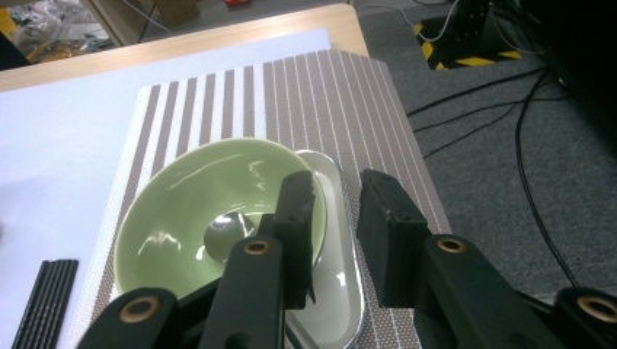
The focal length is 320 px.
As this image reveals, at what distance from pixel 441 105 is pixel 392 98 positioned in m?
0.94

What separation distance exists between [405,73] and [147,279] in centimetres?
131.1

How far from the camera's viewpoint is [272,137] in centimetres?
29.8

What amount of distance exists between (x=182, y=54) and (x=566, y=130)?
117.3cm

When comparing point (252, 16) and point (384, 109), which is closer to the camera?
point (384, 109)

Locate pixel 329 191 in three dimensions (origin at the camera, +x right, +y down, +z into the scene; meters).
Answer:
(0.017, 0.013, 0.252)

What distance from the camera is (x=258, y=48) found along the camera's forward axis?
38.2cm

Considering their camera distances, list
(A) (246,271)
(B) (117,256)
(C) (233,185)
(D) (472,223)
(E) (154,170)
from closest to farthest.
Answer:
1. (A) (246,271)
2. (B) (117,256)
3. (C) (233,185)
4. (E) (154,170)
5. (D) (472,223)

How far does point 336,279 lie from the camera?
0.704 ft

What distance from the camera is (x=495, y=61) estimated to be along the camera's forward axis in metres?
1.25

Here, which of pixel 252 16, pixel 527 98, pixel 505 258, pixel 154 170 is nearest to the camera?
pixel 154 170

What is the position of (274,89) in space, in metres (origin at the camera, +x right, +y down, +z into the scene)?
(-0.036, -0.091, 0.336)

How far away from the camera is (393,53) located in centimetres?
138.0

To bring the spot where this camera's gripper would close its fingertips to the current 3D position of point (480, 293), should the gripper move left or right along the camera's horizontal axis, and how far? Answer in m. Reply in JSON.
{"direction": "right", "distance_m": 0.021}

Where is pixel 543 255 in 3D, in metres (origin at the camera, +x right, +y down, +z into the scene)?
(0.619, 0.211, 0.826)

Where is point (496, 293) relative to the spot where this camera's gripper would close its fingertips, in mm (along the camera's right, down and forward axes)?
(24, 14, -58)

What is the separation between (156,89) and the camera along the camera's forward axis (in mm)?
368

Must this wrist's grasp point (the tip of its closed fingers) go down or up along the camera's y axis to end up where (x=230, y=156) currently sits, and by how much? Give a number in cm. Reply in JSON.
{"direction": "up", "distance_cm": 1.9}

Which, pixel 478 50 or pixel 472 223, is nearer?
pixel 472 223

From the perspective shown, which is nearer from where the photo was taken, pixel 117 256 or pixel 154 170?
pixel 117 256

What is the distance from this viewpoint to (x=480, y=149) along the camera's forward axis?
40.76 inches

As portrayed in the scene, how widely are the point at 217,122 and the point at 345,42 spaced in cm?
19.6

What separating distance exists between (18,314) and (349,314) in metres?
0.25

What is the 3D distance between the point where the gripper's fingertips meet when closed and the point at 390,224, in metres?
0.04

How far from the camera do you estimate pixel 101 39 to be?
1.75 metres

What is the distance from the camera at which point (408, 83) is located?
4.144 feet

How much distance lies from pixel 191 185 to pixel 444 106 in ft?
3.74
